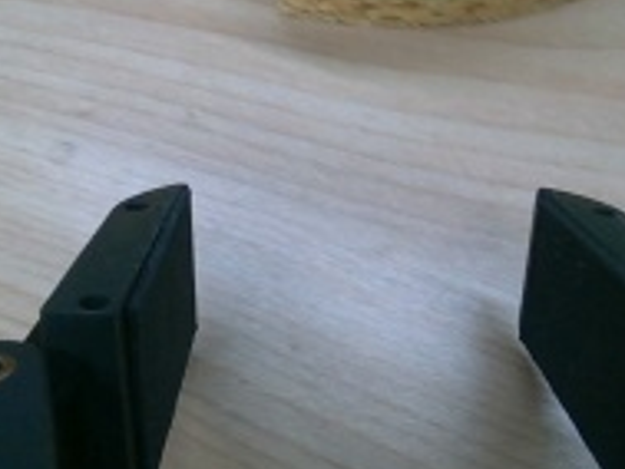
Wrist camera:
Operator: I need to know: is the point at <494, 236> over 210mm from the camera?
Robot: No.
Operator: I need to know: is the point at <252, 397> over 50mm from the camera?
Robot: Yes.
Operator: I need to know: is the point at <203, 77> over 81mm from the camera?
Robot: Yes.
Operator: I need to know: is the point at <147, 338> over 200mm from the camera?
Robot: No.
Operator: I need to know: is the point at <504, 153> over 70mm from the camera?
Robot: Yes.
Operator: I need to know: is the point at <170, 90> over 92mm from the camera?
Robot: Yes.
